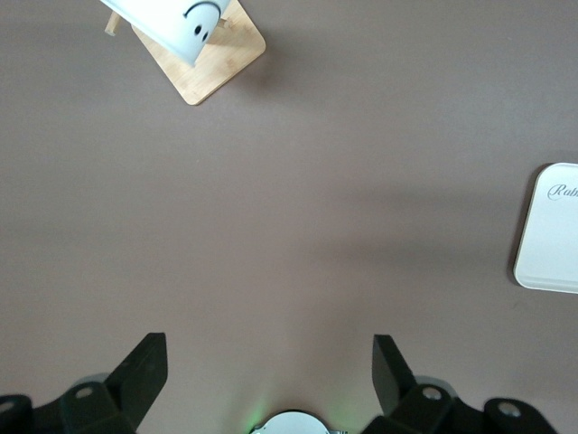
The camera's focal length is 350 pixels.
[request] From where this photo was taken, how far away is the point at <493, 91> (centimeters)?
[reply] 55.3
[request] Can you tell me which is farther away, the point at <248, 391> or the point at <503, 75>?
[reply] point at <248, 391>
[request] camera to the point at <134, 283> distance pls
Use centimeters.
[reply] 65.4
[request] What is the distance between the camera and the point at <525, 174> (centimeters)?
[reply] 57.8
[request] distance the point at <493, 91> and the point at <503, 75>
Use centimeters.
[reply] 2.7
[request] Measure how far the point at <347, 69> and the point at <134, 283> are from each other. Use centimeters.
[reply] 53.5
[request] Would you say the point at <347, 69> lies more than 35 cm from where the camera is? Return a boolean.
[reply] true
[request] At what distance from the camera does the point at <461, 28> appear (centimeters)?
[reply] 53.5
